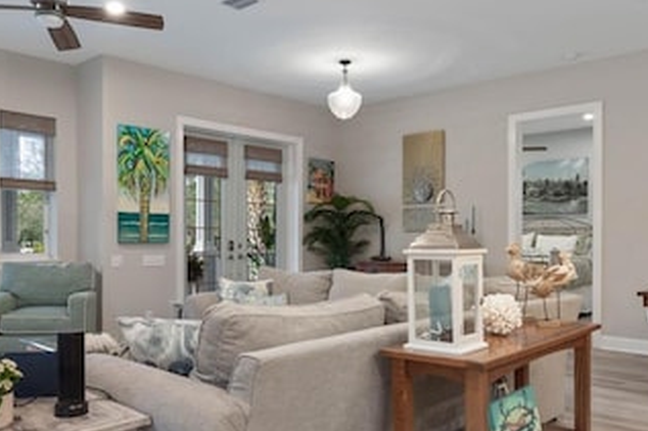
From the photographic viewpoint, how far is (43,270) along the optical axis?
5392mm

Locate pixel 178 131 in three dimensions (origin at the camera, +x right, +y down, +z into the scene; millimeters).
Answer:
(-1567, -885, 6444)

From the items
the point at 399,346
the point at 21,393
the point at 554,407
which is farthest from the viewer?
the point at 554,407

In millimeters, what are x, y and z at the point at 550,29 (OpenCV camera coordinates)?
(1902, -1559, 5386)

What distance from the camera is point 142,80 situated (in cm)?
614

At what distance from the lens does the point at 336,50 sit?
5.82 m

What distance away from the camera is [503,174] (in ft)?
22.3

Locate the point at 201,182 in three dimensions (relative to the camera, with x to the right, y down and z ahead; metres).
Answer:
(-1.44, -0.37, 6.99)

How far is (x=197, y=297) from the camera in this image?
436 centimetres

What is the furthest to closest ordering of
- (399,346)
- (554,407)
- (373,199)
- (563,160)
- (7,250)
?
(563,160)
(373,199)
(7,250)
(554,407)
(399,346)

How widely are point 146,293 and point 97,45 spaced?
8.01 feet

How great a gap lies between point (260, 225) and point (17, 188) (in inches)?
116

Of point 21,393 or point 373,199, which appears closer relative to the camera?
point 21,393

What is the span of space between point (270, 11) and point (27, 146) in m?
2.87

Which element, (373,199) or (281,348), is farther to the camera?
(373,199)

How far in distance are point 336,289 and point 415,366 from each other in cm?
232

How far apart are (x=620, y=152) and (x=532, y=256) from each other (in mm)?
2695

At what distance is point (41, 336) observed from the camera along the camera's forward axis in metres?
4.81

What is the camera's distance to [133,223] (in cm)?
599

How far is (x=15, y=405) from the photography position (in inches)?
70.9

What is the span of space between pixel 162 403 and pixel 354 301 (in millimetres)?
957

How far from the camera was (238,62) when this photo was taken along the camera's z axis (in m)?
6.16
